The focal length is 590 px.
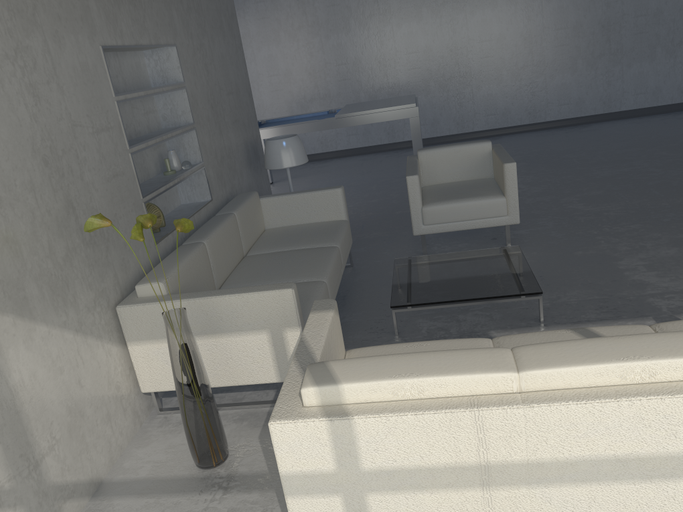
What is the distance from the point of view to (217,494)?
2.21 metres

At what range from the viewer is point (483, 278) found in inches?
128

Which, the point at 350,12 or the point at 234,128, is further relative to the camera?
the point at 350,12

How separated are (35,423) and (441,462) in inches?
55.7

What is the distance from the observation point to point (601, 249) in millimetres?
3893

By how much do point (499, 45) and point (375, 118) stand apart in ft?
9.63

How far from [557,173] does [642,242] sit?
7.30 ft

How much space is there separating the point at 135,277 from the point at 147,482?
0.96 metres

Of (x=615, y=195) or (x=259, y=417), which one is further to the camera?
(x=615, y=195)

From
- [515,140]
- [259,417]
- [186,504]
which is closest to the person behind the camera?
[186,504]

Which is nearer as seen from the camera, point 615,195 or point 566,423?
point 566,423

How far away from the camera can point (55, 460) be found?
7.00 feet

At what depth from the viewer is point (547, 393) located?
1490 millimetres

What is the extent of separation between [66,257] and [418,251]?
265cm

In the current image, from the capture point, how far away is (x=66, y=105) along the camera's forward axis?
244cm

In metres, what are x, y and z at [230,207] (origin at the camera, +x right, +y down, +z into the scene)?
(-0.71, -0.31, 3.78)

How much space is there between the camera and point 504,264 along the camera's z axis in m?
3.41

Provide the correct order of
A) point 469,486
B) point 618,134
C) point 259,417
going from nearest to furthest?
point 469,486 → point 259,417 → point 618,134

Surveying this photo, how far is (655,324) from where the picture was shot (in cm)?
216

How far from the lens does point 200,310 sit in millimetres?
2534

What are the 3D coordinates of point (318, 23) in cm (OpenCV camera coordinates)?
(-32, -325, 827)

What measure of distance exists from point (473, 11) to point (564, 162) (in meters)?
2.91

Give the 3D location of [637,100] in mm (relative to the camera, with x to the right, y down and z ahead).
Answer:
(4054, -2131, 8145)
